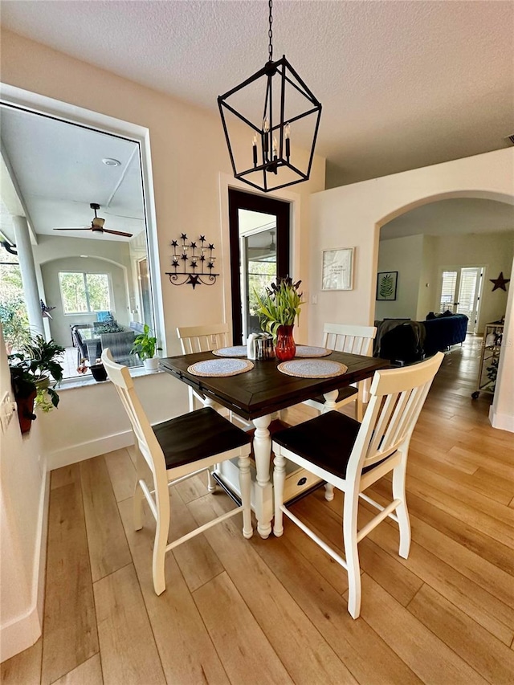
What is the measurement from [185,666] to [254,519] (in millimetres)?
679

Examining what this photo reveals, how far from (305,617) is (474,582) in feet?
2.60

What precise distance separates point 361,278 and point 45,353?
3.06m

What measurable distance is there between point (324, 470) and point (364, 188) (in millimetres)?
3048

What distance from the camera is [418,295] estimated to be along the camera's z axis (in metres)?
7.25

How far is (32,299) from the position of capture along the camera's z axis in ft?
6.70

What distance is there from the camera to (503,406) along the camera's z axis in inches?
101

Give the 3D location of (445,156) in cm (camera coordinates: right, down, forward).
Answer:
(238, -235, 345)

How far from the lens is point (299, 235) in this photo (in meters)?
3.44

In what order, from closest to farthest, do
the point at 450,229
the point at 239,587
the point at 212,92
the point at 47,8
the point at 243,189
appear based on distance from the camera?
the point at 239,587, the point at 47,8, the point at 212,92, the point at 243,189, the point at 450,229

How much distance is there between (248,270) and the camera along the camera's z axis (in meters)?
3.17

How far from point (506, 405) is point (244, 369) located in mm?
2607

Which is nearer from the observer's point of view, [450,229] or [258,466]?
[258,466]

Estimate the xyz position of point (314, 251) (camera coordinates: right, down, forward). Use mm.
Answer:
(746, -1179, 3547)

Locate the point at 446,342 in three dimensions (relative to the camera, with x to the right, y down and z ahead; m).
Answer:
(3.89, 0.00, 5.61)

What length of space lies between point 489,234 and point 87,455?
10261 millimetres

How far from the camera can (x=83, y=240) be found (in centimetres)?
242

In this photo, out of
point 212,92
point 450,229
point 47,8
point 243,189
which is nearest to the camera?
point 47,8

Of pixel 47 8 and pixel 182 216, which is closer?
pixel 47 8

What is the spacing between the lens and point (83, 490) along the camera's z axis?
6.15ft

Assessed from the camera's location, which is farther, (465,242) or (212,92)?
(465,242)

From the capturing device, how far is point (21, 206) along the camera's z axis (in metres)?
2.04

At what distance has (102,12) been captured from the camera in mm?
1594
